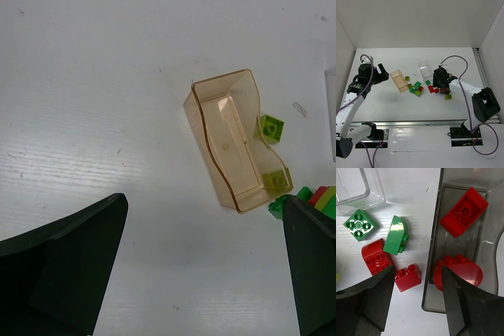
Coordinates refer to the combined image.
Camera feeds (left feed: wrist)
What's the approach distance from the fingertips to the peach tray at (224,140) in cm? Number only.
19.5
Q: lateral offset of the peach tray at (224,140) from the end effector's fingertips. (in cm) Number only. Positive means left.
-2.4
